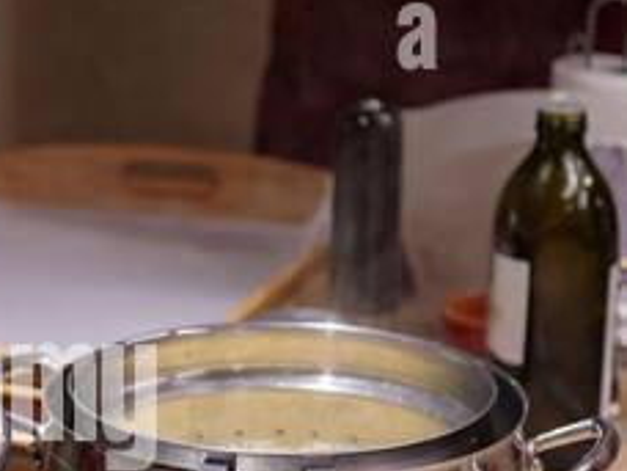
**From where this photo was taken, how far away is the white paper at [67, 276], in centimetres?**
Approx. 224.4 cm.

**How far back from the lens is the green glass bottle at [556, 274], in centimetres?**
Approx. 179.9 cm.

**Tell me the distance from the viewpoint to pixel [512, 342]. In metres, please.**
Approx. 1.808 m.

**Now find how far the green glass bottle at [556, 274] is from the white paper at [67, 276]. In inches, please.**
Approx. 21.4 in.

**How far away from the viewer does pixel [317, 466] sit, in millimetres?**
Approx. 1324 mm.

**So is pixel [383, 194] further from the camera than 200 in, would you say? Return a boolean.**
False

